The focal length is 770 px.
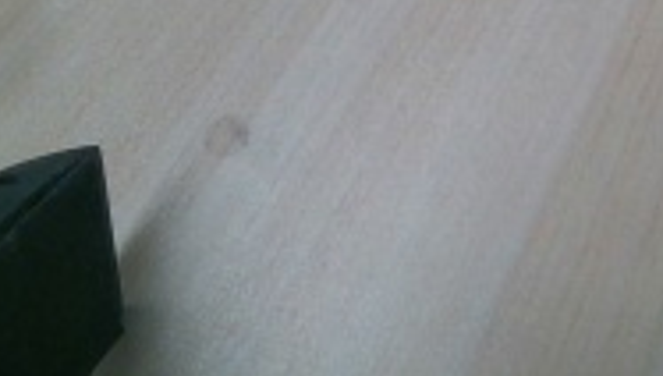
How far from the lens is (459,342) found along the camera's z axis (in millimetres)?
96

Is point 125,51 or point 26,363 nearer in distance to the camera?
point 26,363

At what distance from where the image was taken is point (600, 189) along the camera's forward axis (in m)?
0.102

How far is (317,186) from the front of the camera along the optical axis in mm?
106

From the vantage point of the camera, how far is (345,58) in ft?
0.371

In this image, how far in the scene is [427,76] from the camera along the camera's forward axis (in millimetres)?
111

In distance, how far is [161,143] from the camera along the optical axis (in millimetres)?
110

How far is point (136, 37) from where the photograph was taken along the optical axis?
0.386 feet

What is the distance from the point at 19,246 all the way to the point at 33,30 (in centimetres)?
5.7

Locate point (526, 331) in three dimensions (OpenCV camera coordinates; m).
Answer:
(0.025, 0.018, 0.096)

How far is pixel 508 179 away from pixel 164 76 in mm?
52

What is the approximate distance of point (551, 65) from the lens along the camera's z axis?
109 millimetres

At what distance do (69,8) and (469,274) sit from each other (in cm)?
7.3

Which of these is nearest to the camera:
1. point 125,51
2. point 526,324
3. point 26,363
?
point 26,363

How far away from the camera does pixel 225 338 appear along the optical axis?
0.100 metres

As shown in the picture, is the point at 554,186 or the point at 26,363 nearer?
the point at 26,363

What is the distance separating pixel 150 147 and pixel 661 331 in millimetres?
72

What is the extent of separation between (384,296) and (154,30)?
54mm

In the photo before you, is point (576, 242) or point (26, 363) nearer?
point (26, 363)

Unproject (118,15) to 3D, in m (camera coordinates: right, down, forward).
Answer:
(-0.032, -0.026, 0.119)

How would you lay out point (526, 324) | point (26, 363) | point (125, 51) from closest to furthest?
point (26, 363) → point (526, 324) → point (125, 51)

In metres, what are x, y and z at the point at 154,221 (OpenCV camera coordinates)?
(-0.023, 0.004, 0.106)
